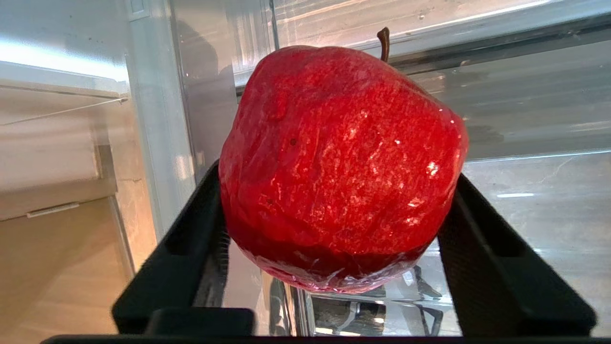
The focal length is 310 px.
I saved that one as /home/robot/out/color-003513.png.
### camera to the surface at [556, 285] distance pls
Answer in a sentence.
The surface at [556, 285] appears at a camera distance of 2.7 in.

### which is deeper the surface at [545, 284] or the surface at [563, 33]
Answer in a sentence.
Between the surface at [545, 284] and the surface at [563, 33], the greater distance from the camera belongs to the surface at [563, 33].

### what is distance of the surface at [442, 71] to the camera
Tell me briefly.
The surface at [442, 71] sits 6.5 in from the camera.

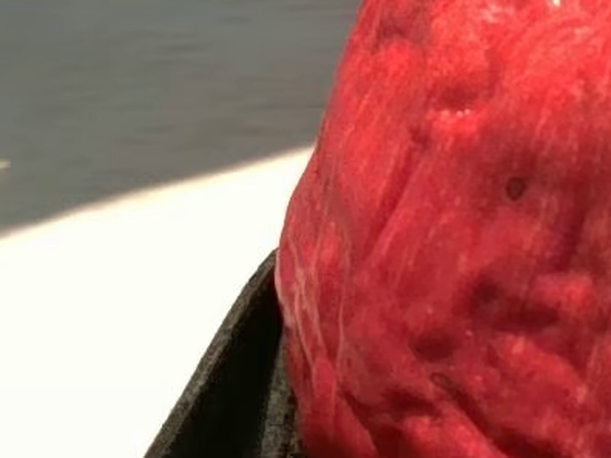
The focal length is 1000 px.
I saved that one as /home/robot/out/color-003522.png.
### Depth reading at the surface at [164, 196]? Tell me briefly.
The surface at [164, 196] is at a depth of 9.2 in.

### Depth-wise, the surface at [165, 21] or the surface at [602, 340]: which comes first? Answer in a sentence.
Comparing the surface at [165, 21] and the surface at [602, 340], the smaller distance from the camera belongs to the surface at [602, 340].

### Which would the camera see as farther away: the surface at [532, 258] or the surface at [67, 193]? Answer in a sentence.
Of the surface at [532, 258] and the surface at [67, 193], the one farther from the camera is the surface at [67, 193].

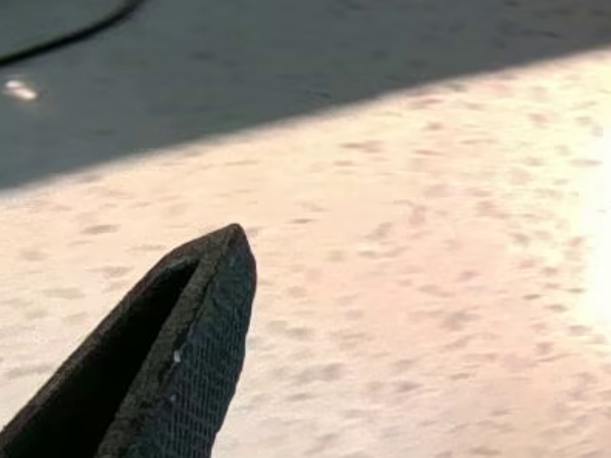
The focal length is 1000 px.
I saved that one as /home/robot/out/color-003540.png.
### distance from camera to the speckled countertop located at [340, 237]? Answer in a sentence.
The range from the camera to the speckled countertop located at [340, 237] is 9.4 in.

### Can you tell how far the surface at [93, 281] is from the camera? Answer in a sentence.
From where the picture was taken, the surface at [93, 281] is about 10.0 in away.

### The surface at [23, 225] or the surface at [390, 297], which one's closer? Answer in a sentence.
Looking at the surface at [390, 297] and the surface at [23, 225], the camera sits closer to the surface at [390, 297].

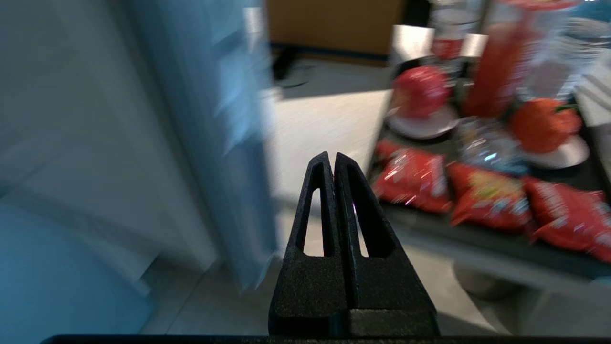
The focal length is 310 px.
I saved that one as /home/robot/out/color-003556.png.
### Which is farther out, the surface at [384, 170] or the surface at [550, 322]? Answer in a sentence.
For the surface at [384, 170] versus the surface at [550, 322], the deeper object is the surface at [550, 322].

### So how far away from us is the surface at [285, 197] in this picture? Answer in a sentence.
Seen from the camera, the surface at [285, 197] lies at a depth of 16.5 in.

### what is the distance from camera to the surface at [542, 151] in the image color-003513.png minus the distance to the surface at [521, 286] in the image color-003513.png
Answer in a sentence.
The depth of the surface at [542, 151] in the image color-003513.png minus the depth of the surface at [521, 286] in the image color-003513.png comes out to 3.6 in.

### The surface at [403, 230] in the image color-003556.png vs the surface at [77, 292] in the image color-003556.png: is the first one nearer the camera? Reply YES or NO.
YES.

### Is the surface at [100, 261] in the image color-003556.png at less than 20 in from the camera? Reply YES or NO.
NO.

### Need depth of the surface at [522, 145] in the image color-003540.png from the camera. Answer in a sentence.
The surface at [522, 145] in the image color-003540.png appears at a camera distance of 9.4 in.

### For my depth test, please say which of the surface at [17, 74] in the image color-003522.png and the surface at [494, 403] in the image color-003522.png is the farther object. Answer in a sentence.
Given the surface at [17, 74] in the image color-003522.png and the surface at [494, 403] in the image color-003522.png, the farther one from the lens is the surface at [17, 74] in the image color-003522.png.

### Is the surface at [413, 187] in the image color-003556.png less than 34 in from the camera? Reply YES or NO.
YES.

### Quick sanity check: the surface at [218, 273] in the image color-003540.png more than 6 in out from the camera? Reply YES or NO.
NO.

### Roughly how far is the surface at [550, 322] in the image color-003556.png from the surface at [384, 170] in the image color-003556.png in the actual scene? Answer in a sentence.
Going straight from the surface at [550, 322] in the image color-003556.png to the surface at [384, 170] in the image color-003556.png covers 38.9 in.

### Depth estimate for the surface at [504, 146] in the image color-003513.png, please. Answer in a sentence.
Relative to the camera, the surface at [504, 146] in the image color-003513.png sits at a depth of 6.4 in.

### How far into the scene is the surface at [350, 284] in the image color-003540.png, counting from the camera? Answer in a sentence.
The surface at [350, 284] in the image color-003540.png lies at roughly 9.0 in from the camera.

